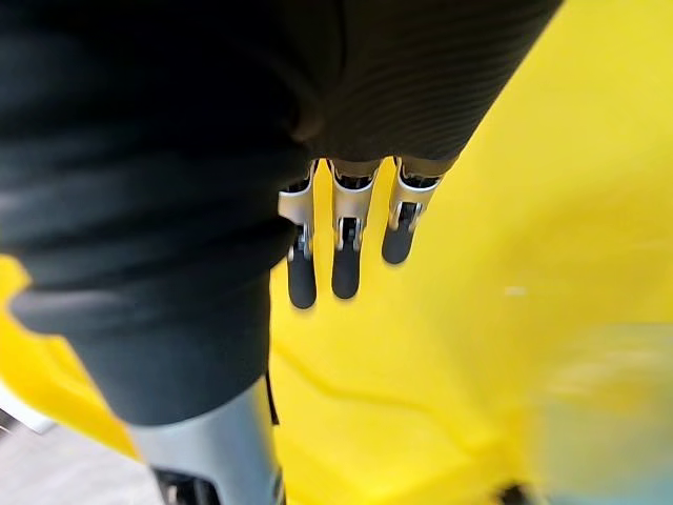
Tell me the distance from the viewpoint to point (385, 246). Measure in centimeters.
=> 15.5 centimeters
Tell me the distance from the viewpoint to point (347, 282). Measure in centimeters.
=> 16.0 centimeters
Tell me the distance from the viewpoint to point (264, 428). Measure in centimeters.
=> 7.9 centimeters
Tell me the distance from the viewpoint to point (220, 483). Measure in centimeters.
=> 7.3 centimeters
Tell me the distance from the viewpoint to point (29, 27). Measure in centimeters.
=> 3.2 centimeters
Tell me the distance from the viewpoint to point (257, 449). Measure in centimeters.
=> 7.7 centimeters
